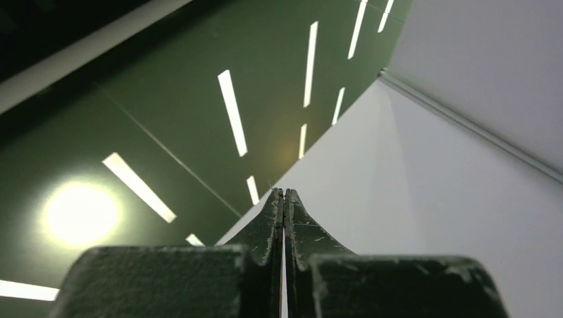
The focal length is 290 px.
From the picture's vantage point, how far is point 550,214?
0.760 m

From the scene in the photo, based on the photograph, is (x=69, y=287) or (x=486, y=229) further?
(x=486, y=229)

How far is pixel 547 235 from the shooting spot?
0.736 metres

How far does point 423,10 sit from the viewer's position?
0.772 m

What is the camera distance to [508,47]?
68.7 cm

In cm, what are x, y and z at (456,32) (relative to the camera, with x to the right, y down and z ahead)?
(45.7, -32.9, 74.9)

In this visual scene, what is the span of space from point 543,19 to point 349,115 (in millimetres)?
491

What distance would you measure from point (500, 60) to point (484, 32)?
0.084 m

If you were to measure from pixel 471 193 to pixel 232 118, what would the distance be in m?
1.124

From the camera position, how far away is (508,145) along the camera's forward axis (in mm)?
834

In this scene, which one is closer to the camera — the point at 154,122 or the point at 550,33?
the point at 550,33

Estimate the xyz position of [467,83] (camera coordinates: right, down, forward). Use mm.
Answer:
(529, -215, 817)

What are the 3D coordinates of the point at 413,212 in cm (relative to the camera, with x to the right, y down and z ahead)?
(35.3, 14.2, 77.5)

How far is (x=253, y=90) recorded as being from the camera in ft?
5.163

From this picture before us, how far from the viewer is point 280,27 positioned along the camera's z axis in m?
1.577

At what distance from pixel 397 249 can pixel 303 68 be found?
1242 mm

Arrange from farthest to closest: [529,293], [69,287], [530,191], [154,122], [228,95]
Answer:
[228,95], [154,122], [530,191], [529,293], [69,287]

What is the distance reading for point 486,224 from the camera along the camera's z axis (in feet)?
2.474

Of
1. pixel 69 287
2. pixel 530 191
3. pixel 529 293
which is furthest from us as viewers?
pixel 530 191

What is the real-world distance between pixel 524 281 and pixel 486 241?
0.366 ft

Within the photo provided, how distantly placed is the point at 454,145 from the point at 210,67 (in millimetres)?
1130

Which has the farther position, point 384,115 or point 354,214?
point 384,115

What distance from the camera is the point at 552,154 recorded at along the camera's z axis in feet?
2.555
